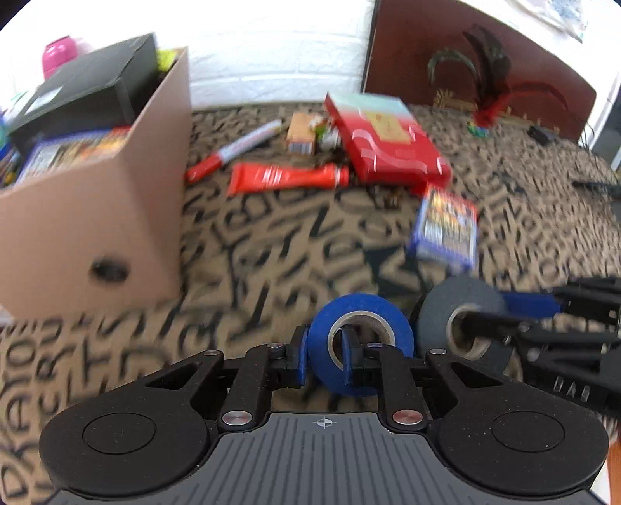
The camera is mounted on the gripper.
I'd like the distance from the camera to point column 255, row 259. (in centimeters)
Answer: 21.2 cm
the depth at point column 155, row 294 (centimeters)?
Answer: 17.0 cm
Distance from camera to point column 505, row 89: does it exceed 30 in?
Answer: no
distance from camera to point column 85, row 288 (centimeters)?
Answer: 14.2 cm
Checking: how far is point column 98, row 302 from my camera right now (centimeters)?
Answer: 15.6 cm
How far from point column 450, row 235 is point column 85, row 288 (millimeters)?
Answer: 286 mm
